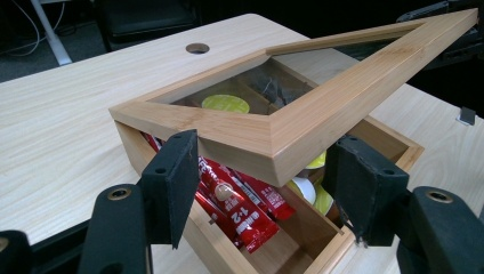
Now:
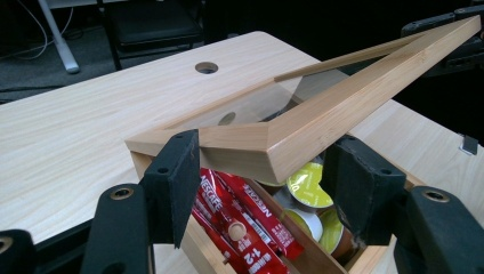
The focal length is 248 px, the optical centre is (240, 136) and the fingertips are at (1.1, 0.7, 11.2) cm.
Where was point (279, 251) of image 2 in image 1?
[268, 212]
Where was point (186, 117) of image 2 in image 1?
[175, 87]
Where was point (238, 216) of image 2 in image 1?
[225, 177]
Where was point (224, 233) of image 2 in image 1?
[211, 195]
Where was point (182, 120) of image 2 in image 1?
[170, 90]
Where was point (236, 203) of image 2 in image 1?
[224, 167]
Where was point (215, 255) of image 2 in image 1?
[201, 215]
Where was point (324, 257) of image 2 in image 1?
[318, 218]
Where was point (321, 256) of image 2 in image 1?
[314, 217]
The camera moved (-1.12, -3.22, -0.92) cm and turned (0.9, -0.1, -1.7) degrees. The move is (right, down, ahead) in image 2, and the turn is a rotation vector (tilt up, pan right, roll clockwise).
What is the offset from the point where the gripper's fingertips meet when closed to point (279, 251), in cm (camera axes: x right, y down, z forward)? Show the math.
Match in image 1: (268, 212)
Lens distortion: small
Corrected for the turn = (268, 212) rotated by (-0.9, 0.1, 1.7) degrees = (266, 217)
Shift in y = 217 - 251 = -34 px
Pixels from centre = 217 - 136 = 81 px
Depth = (focal length * move down - pixels from centre * move ahead) / shift = (248 * (-3.22) - 81 * (-0.92)) / (-34) = (-798.56 - (-74.52)) / (-34) = -724.04 / (-34) = 21.3 cm
Right of the camera = (x - centre x) * depth / focal length = (279 - 240) * 21.3 / 248 = 3.3 cm
Down from the camera = (y - centre y) * depth / focal length = (251 - 136) * 21.3 / 248 = 9.9 cm
Offset = (right, down, depth) - fingertips = (3.3, 9.9, 21.3) - (1.1, 0.7, 11.2) = (2.2, 9.2, 10.1) cm
Would closing now pinch that exact spot? no
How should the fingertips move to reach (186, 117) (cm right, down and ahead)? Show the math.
Match in image 1: (175, 87)
Lens distortion: small
Corrected for the turn = (175, 87) rotated by (-0.9, 0.1, 1.7) degrees = (177, 89)
Shift in y = 89 - 117 = -28 px
Pixels from centre = 89 - 136 = -47 px
Depth = (focal length * move down - pixels from centre * move ahead) / shift = (248 * (-3.22) - (-47) * (-0.92)) / (-28) = (-798.56 - 43.24) / (-28) = -841.8 / (-28) = 30.1 cm
Right of the camera = (x - centre x) * depth / focal length = (186 - 240) * 30.1 / 248 = -6.6 cm
Down from the camera = (y - centre y) * depth / focal length = (117 - 136) * 30.1 / 248 = -2.3 cm
Offset = (right, down, depth) - fingertips = (-6.6, -2.3, 30.1) - (1.1, 0.7, 11.2) = (-7.7, -3.0, 18.9) cm
Would closing now pinch that exact spot? no
